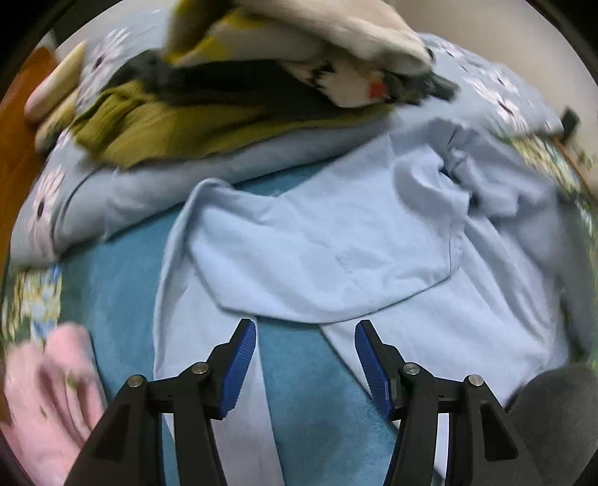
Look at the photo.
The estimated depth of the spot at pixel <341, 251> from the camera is 0.192 m.
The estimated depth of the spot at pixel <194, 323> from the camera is 0.178 m.
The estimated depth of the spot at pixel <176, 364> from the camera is 0.160 m.
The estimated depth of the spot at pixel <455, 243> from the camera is 0.184 m.
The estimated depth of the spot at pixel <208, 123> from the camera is 0.194 m.
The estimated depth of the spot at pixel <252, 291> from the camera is 0.181 m.
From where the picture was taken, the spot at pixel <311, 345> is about 0.164 m away.
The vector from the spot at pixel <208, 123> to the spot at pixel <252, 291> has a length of 0.180 m.
